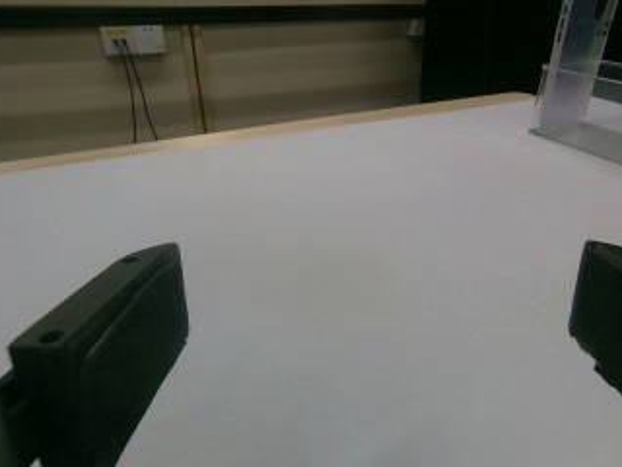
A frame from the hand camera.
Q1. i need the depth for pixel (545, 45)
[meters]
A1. approx. 1.110m

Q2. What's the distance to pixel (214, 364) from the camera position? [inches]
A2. approx. 7.8in

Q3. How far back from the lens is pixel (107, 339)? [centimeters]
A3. approx. 6.8cm

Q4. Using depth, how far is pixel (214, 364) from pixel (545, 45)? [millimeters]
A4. approx. 1277mm

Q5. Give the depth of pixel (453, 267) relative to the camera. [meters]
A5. approx. 0.257m

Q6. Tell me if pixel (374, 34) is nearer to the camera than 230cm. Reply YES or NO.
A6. YES

